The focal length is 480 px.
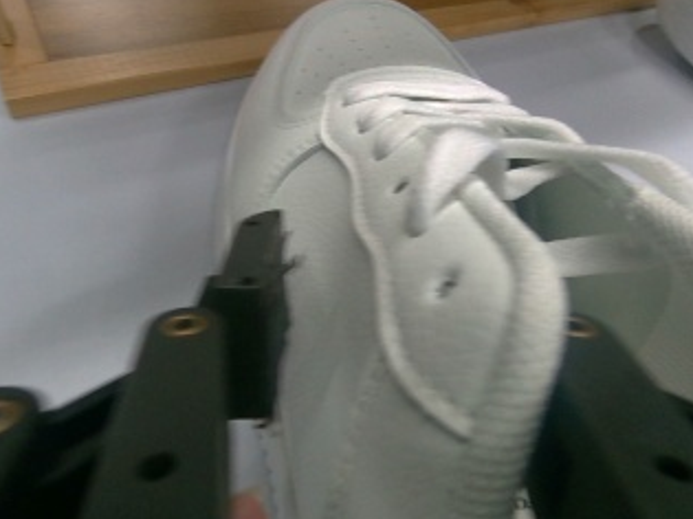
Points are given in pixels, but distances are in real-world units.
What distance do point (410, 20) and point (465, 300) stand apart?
0.15 m

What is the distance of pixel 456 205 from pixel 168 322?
52 mm

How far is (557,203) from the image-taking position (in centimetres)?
10.7

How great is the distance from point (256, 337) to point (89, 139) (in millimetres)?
153

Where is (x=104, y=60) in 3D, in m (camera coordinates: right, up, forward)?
(-0.108, 0.088, 0.205)

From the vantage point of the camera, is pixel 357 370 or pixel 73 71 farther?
pixel 73 71

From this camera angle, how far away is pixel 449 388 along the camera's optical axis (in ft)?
0.23

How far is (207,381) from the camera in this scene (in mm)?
63

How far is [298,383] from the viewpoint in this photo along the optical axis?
9.3cm

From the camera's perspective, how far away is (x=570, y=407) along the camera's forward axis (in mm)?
62

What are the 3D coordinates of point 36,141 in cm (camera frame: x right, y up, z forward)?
(-12.4, 4.7, 18.4)

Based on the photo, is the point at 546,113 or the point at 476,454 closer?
the point at 476,454

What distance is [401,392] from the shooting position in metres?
0.07

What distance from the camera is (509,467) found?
0.218 feet

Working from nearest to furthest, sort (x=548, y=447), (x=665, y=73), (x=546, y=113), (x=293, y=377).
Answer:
1. (x=548, y=447)
2. (x=293, y=377)
3. (x=546, y=113)
4. (x=665, y=73)

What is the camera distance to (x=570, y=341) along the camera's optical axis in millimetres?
74

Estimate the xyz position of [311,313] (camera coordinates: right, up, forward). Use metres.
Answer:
(-0.007, -0.011, 0.096)

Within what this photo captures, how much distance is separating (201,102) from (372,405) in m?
0.18

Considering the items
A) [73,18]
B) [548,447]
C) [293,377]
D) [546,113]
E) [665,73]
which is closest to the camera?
[548,447]

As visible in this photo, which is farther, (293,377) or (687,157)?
(687,157)

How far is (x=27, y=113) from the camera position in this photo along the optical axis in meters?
0.19

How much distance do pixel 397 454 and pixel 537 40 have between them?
12.58 inches

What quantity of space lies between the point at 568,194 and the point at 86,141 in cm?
17.9
